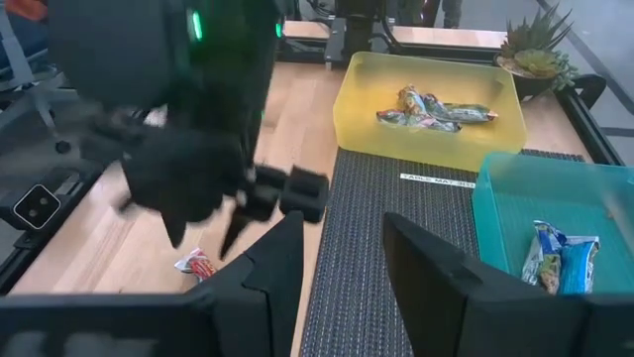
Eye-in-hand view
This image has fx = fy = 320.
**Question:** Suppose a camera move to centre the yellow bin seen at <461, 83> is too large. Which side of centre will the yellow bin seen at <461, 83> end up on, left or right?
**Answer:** left

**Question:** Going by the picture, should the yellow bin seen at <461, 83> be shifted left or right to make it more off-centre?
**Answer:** right

